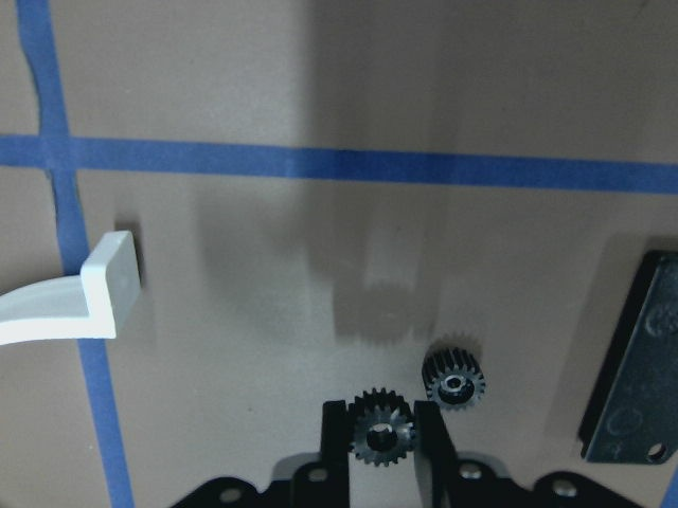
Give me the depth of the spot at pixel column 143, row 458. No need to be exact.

Close to 0.20 metres.

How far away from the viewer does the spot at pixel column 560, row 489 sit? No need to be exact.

It's 0.10 metres away.

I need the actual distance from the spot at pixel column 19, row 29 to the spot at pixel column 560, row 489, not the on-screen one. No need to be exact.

That's roughly 0.18 metres.

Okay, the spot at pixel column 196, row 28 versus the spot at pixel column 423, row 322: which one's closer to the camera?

The spot at pixel column 196, row 28 is nearer the lens.

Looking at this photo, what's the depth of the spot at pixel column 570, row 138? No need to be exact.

I'd say 0.15 metres.

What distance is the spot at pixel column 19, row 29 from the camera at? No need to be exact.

Maybe 0.14 metres.

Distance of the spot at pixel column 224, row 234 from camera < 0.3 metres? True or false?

true

